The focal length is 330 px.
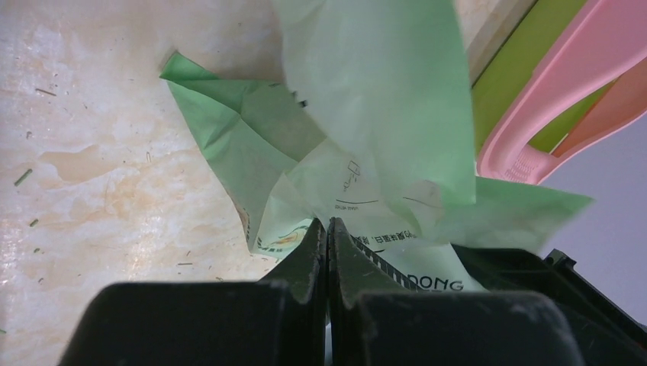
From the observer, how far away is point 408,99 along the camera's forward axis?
0.168m

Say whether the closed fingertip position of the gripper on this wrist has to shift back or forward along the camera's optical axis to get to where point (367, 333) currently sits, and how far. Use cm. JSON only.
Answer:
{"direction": "back", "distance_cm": 11.7}

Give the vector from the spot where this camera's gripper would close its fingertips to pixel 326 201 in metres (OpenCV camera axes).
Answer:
(-0.001, -0.010, 0.021)

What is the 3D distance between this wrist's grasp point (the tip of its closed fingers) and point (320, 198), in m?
0.024

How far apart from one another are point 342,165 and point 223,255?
242 millimetres

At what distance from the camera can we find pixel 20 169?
0.204m

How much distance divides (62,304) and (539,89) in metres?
0.524

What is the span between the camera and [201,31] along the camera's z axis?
21.5 centimetres

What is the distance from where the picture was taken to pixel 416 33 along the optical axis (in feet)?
0.515

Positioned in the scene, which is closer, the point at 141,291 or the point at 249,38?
the point at 141,291

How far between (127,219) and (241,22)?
0.597ft

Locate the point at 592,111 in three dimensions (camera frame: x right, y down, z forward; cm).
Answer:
(44.4, -12.0, 54.8)

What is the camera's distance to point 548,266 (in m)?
0.238

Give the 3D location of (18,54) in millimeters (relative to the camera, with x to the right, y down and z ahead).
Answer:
(-163, -68, 171)

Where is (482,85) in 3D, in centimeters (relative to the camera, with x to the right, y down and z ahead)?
(20.5, -13.0, 43.7)

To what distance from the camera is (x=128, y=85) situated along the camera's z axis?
0.210m

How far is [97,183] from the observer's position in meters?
0.237

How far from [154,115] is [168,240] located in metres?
0.132

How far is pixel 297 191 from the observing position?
0.544 feet

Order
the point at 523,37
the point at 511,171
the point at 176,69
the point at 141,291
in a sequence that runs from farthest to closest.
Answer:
the point at 511,171 > the point at 523,37 > the point at 176,69 > the point at 141,291

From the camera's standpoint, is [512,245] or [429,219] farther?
[512,245]

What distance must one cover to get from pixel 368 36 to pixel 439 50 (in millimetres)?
35

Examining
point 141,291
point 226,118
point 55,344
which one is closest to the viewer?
point 141,291

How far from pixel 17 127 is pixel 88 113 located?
0.115 ft

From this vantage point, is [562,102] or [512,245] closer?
[512,245]

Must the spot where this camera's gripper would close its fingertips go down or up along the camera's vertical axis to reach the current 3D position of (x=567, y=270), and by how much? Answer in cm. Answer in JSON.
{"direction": "down", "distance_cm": 4.4}

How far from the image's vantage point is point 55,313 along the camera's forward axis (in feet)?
0.934
